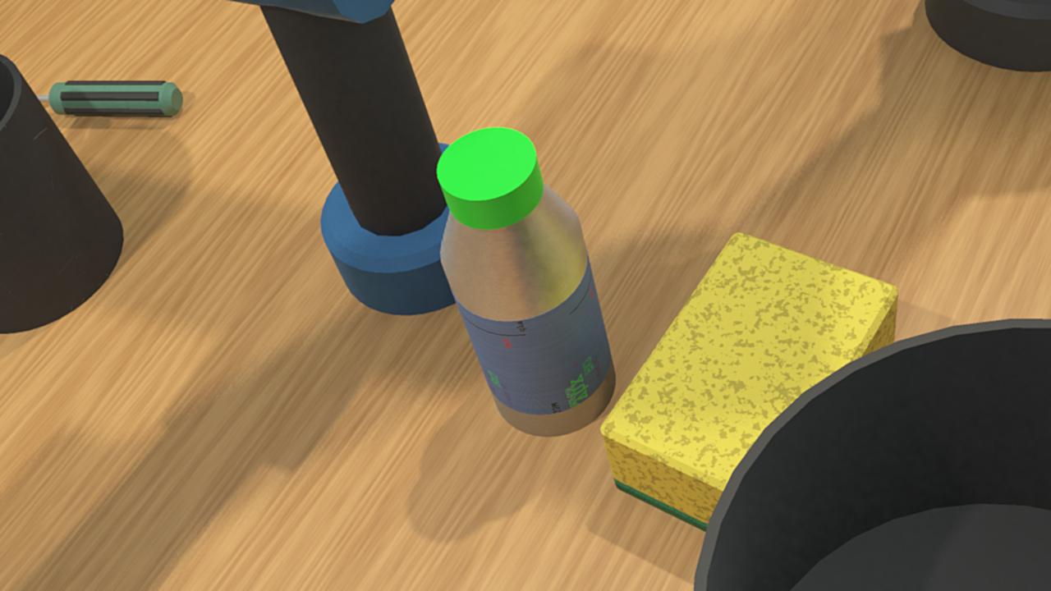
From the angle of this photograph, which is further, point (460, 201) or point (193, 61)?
point (193, 61)

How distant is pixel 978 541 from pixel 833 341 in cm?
7.6

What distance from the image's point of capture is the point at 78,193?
0.503 metres

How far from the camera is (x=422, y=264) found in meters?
0.452

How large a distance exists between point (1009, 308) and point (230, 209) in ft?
1.073

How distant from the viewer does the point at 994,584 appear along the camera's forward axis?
364mm

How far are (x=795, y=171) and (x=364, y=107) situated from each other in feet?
0.600

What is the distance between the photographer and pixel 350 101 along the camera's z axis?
0.406 meters

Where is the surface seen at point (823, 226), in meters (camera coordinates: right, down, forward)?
(0.116, -0.027, 0.467)

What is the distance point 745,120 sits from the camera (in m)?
0.511

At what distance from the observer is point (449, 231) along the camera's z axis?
1.221ft

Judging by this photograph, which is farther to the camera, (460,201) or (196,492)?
(196,492)

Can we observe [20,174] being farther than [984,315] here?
Yes

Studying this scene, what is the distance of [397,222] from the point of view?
45.3cm

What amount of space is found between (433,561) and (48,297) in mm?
215

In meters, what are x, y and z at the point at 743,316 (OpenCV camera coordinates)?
(0.073, 0.007, 0.401)

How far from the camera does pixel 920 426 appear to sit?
345 mm

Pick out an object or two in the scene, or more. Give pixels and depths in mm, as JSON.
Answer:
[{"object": "bottle", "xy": [524, 285], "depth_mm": 367}]
